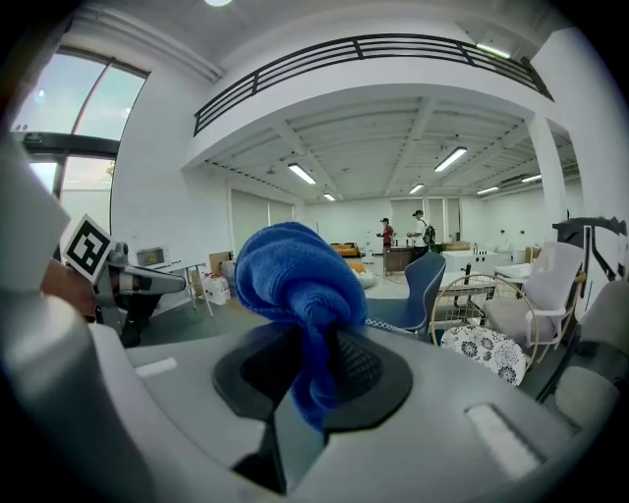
the point at <403, 136> distance from viewpoint:
201 cm
the point at <420, 262>/the point at <226, 316> closer to camera:
the point at <420, 262>
depth to the point at <411, 141>:
194 cm
camera depth of the point at <438, 154>:
242 cm
the point at <395, 134>/the point at <424, 205> closer to camera:
the point at <395, 134>
distance between the point at <438, 154> and the point at <411, 141>:
125 cm
